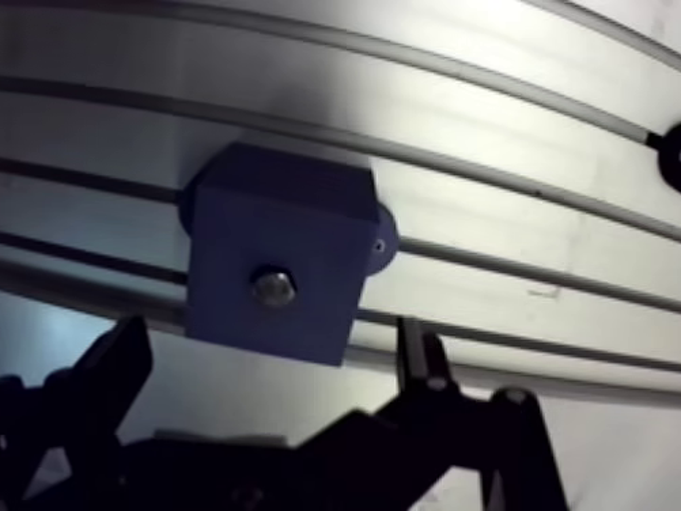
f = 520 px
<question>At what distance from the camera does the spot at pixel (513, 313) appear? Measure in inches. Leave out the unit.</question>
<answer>12.0</answer>
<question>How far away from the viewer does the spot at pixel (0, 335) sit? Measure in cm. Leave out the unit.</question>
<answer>30.4</answer>
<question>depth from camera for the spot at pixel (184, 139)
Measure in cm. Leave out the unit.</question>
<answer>25.9</answer>
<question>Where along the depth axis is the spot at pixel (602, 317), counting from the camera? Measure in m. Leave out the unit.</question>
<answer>0.308</answer>
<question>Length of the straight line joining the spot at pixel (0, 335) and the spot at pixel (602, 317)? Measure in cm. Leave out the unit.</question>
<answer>40.9</answer>
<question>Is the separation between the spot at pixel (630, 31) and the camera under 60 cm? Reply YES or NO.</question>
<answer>YES</answer>
